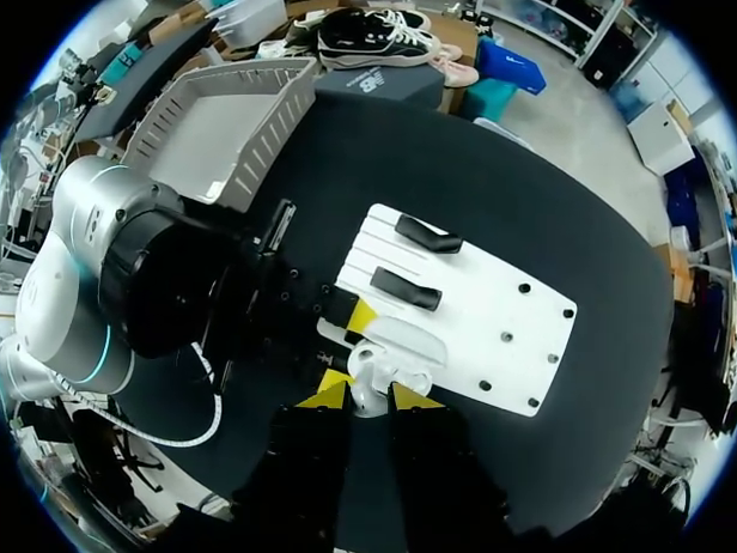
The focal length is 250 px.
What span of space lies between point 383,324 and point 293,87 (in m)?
0.312

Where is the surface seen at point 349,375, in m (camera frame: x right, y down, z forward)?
(-0.011, 0.058, 0.140)

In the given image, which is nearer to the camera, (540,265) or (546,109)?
(540,265)

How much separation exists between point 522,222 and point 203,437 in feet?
1.704

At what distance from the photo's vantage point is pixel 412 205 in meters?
0.287

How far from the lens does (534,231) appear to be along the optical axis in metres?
0.273

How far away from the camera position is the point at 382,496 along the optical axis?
9.67 inches

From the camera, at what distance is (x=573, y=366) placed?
0.808ft

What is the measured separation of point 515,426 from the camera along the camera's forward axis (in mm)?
244

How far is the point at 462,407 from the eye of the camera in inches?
9.97

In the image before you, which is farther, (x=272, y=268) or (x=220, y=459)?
(x=220, y=459)

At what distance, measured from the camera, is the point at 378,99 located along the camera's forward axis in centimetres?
31.4

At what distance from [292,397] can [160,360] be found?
0.797 feet

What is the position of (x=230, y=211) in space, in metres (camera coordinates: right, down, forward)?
(-0.190, -0.092, 0.304)

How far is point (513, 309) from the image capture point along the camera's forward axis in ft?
0.838

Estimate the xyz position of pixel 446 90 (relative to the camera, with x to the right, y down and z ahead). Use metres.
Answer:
(0.236, -0.573, 0.591)

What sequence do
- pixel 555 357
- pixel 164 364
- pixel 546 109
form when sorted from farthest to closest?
pixel 546 109, pixel 164 364, pixel 555 357

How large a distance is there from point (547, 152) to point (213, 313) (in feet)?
5.395

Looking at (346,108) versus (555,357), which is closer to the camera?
(555,357)

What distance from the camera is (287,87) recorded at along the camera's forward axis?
233 mm

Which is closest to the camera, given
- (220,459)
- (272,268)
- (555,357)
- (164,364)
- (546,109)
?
(272,268)

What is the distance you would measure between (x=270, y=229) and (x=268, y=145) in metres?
0.206

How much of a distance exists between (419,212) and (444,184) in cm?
5.1
